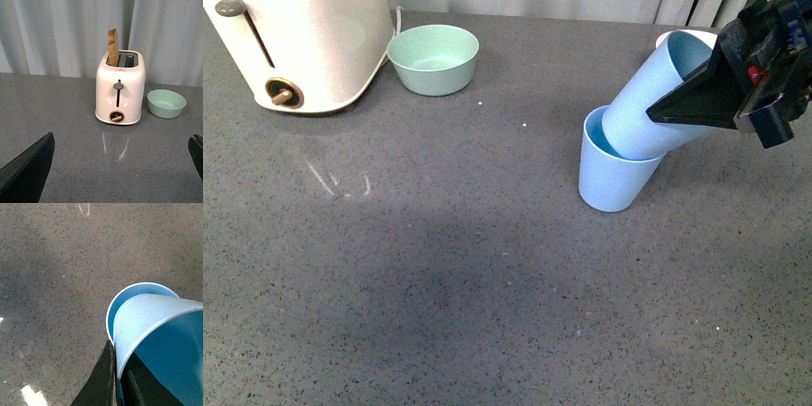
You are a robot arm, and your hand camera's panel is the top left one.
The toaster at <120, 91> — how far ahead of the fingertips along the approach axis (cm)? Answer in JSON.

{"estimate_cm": 29.4}

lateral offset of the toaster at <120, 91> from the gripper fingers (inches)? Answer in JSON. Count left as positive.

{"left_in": -1.1}

